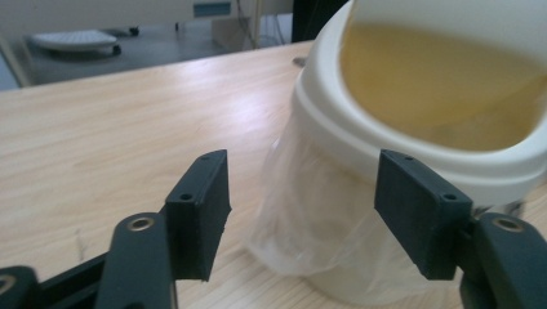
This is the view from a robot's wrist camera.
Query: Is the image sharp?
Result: No, the image is rather soft and slightly blurry.
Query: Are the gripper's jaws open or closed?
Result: The jaws are open, with a wide gap between them.
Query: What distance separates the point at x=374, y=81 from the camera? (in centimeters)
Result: 16.1 cm.
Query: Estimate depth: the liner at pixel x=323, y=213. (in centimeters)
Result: 14.6 cm.
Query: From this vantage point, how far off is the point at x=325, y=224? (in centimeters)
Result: 14.8 cm.
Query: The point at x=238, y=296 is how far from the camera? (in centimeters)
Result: 19.8 cm.
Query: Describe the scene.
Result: A white bin with a clear plastic bag hanging around its outside stands on a light wood-grain surface. Two dark gripper fingers reach in from the bottom of the view. Part of a room with a grey floor is visible in the background.
